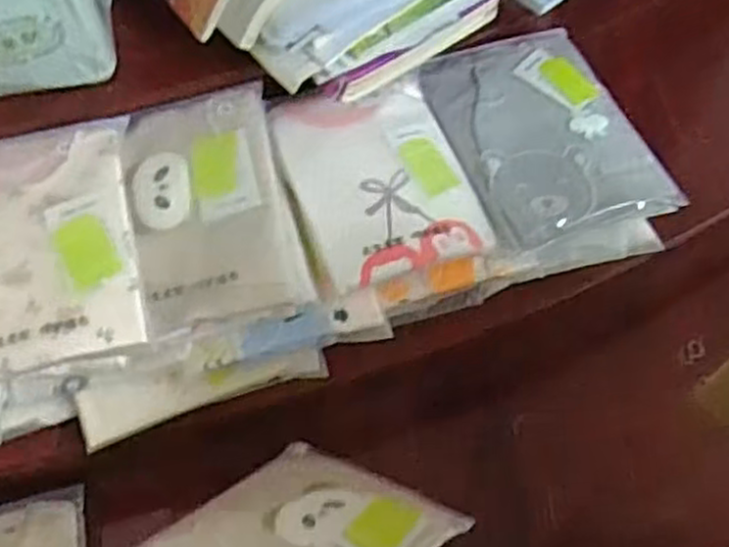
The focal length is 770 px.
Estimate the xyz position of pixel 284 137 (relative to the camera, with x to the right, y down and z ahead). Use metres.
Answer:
(-0.082, -0.140, 0.789)

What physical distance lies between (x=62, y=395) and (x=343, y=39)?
438mm

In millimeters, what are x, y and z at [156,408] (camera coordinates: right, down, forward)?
(-202, 131, 744)

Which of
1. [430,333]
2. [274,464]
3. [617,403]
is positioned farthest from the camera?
[617,403]

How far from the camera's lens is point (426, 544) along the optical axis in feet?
1.98

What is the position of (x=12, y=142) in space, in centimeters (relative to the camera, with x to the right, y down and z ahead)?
(-34.1, -12.7, 74.3)

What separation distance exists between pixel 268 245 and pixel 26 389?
285mm

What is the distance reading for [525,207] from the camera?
30.83 inches

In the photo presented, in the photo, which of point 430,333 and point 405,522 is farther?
point 430,333

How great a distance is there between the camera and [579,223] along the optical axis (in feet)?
2.55

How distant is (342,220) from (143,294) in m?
0.20

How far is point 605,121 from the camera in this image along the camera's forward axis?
835 millimetres

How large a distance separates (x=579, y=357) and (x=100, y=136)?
2.383 ft

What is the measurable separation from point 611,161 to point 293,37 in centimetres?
35.4

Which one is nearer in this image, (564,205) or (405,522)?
(405,522)

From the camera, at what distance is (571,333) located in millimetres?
1160

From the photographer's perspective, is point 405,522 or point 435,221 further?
point 435,221

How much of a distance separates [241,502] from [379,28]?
45.5 cm

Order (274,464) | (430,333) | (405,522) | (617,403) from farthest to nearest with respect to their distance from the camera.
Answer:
(617,403)
(430,333)
(274,464)
(405,522)

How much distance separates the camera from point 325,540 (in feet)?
2.02

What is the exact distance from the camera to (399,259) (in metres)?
0.74

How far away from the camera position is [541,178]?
2.604 ft

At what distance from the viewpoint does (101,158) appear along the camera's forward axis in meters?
0.73
